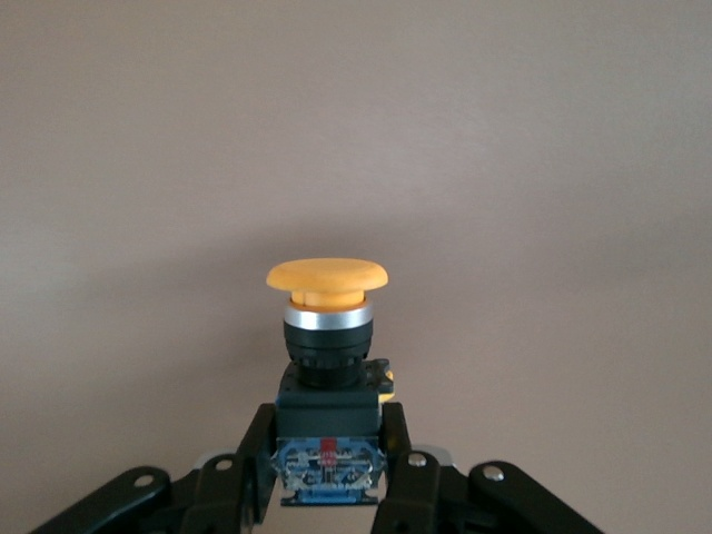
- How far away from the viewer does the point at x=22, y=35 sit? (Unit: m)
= 0.316
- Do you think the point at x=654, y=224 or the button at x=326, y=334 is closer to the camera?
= button at x=326, y=334
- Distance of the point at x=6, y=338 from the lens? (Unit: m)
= 0.351
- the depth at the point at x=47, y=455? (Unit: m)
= 0.367
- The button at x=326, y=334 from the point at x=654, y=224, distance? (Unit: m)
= 0.326
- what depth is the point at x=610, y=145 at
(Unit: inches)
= 13.1
